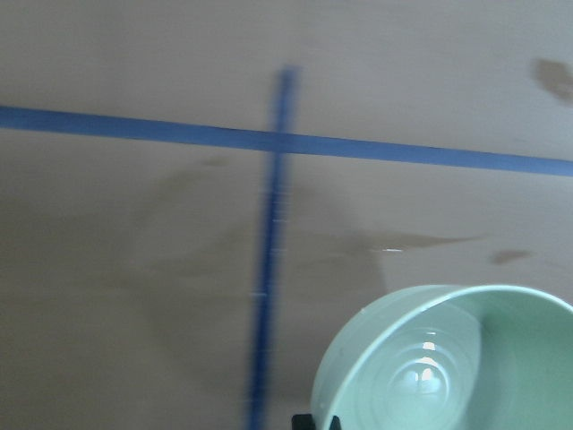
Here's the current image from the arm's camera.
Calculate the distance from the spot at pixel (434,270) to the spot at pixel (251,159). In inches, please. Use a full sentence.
The direct distance between the spot at pixel (434,270) and the spot at pixel (251,159) works out to 4.9 inches.
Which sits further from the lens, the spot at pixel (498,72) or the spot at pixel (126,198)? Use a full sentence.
Comparing how far the spot at pixel (126,198) and the spot at pixel (498,72) are from the camera, the farther is the spot at pixel (498,72).
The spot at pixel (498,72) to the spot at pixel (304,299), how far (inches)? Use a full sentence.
The spot at pixel (304,299) lies at a distance from the spot at pixel (498,72) of about 7.0 inches.
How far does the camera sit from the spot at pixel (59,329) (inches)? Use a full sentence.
The estimated depth of the spot at pixel (59,329) from the camera is 7.5 inches.
